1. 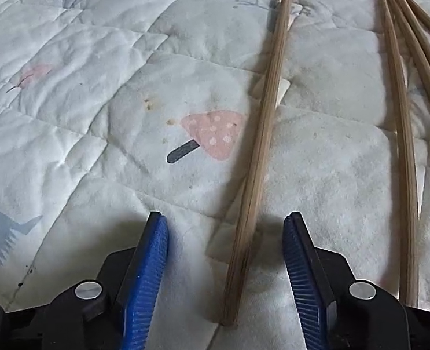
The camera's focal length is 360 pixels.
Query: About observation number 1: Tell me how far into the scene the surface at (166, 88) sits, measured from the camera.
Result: 16.8 cm
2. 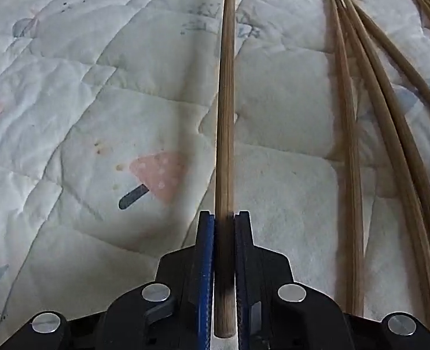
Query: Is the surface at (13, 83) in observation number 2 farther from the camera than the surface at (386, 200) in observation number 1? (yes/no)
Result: Yes
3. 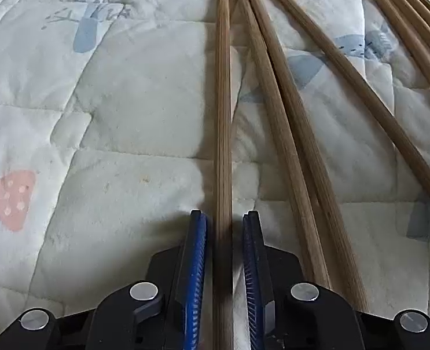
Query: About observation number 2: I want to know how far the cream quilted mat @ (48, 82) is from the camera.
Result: 18.6 cm
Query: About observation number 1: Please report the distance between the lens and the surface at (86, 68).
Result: 18.0 cm
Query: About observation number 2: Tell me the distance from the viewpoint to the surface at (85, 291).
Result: 13.0 cm
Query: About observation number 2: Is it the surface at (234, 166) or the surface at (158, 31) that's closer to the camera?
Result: The surface at (234, 166)
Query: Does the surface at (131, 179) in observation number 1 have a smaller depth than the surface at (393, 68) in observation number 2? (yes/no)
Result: Yes
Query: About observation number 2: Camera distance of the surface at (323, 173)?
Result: 16.0 cm
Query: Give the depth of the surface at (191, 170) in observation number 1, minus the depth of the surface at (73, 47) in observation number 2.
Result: -5.9 cm
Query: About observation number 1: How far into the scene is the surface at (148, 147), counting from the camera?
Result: 15.0 cm
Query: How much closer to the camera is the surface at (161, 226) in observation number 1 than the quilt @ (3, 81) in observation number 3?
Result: 3.3 cm
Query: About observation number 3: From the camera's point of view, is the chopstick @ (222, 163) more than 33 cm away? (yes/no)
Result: No
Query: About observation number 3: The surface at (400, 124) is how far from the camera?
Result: 15.0 cm
